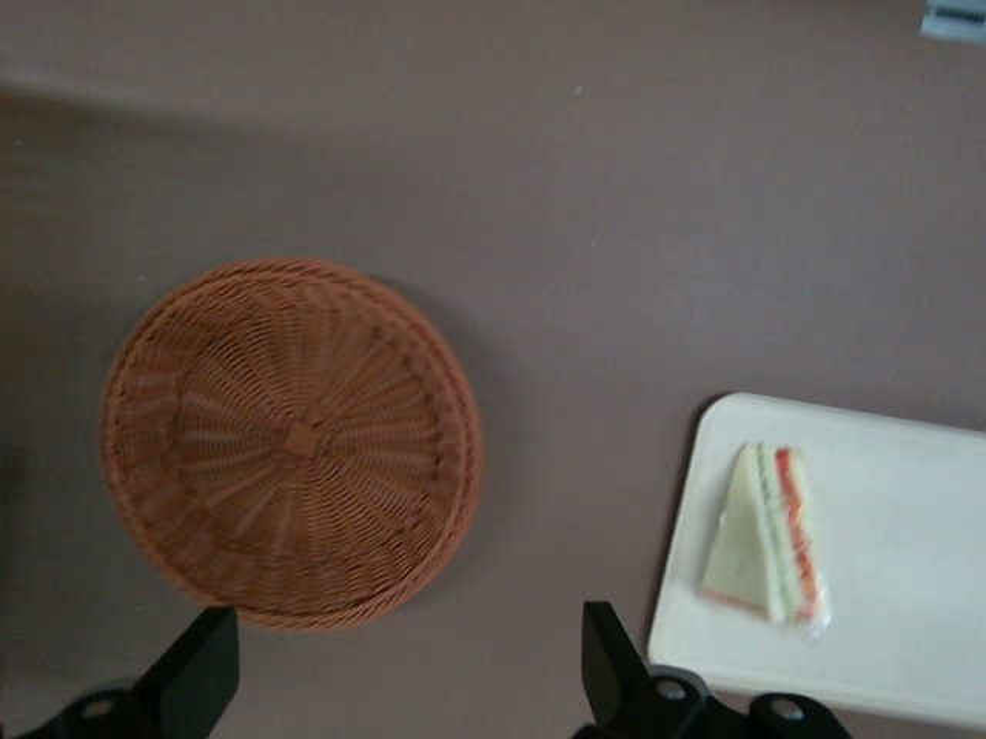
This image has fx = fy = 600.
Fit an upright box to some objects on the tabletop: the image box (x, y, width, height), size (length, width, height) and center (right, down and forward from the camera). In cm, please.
- brown wicker basket: [102, 259, 380, 371], [28.3, 28.1, 5.8], [-15.4, 6.1, 47.8] cm

